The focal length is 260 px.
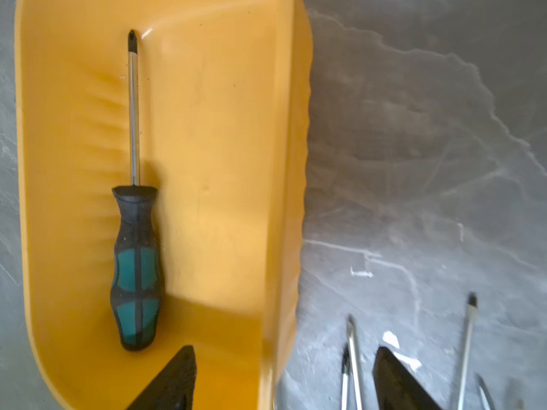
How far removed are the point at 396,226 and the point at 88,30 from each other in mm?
219

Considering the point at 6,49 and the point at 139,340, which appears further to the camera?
the point at 6,49

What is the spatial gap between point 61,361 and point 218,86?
200mm

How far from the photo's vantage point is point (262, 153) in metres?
0.171

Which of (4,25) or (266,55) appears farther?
(4,25)

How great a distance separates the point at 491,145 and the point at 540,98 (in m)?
0.028

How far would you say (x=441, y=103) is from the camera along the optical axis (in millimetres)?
139

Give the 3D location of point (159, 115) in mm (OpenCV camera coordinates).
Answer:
(-83, -61, 194)

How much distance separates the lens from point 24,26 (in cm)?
14.1

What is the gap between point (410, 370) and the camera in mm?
152

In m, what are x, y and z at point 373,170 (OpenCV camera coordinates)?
(0.058, -0.019, 0.152)

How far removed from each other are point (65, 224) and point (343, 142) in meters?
0.188

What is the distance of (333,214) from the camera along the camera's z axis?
0.161 meters

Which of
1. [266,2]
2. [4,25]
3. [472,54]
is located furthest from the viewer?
[4,25]

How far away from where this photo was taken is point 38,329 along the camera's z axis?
167 mm

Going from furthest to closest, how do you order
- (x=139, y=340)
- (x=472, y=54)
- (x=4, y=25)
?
(x=4, y=25) → (x=139, y=340) → (x=472, y=54)

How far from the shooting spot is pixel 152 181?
7.87 inches

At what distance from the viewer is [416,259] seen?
14.8 centimetres

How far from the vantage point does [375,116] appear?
150 mm

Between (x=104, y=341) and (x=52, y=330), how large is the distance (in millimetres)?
33

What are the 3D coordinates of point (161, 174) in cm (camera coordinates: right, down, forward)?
(-8.4, -2.1, 19.7)

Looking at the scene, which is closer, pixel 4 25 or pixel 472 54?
pixel 472 54

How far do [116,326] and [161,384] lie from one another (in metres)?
0.156
